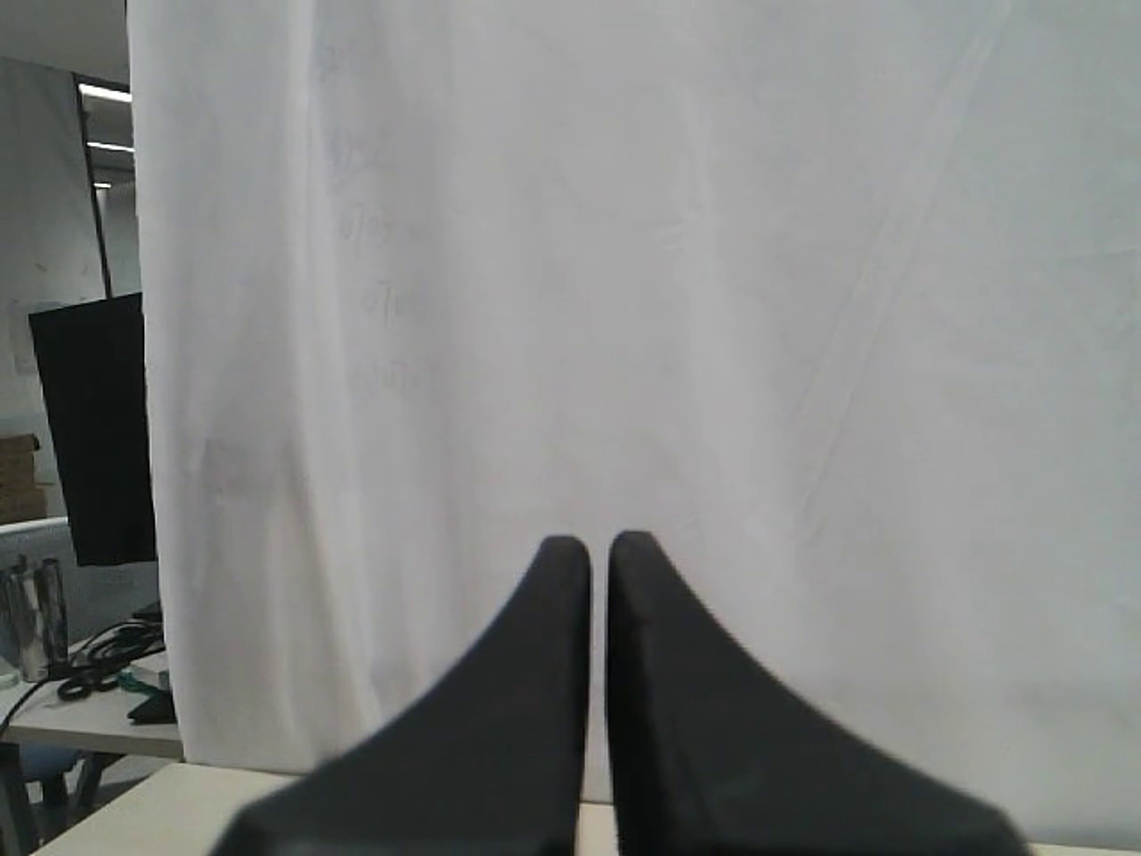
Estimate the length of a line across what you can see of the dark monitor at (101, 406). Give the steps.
Actual size ≈ 38.2 cm
Endpoints: (83, 304), (129, 562)
Size in pixels = √((129 - 83)² + (562 - 304)²) = 262 px
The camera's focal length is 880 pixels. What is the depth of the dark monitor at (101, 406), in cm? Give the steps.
Distance from the camera = focal length × actual size / size in pixels = 880 × 38.2 / 262 = 128.3 cm
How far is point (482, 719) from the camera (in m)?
0.071
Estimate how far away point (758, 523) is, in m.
0.709
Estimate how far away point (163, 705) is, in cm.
112.1
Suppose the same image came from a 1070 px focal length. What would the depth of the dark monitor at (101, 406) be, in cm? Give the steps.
Distance from the camera = focal length × actual size / size in pixels = 1070 × 38.2 / 262 = 156.0 cm
